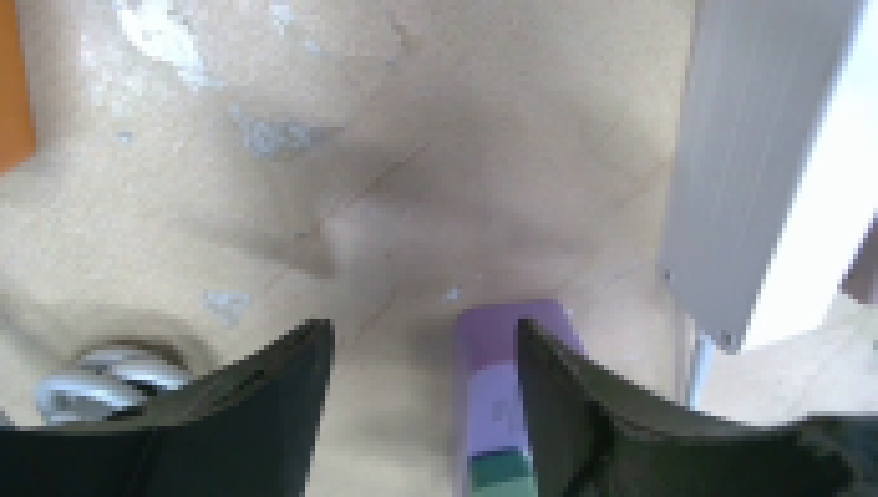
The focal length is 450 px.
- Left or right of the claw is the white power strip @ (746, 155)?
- Right, as far as I can tell.
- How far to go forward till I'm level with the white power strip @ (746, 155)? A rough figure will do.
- 24 millimeters more.
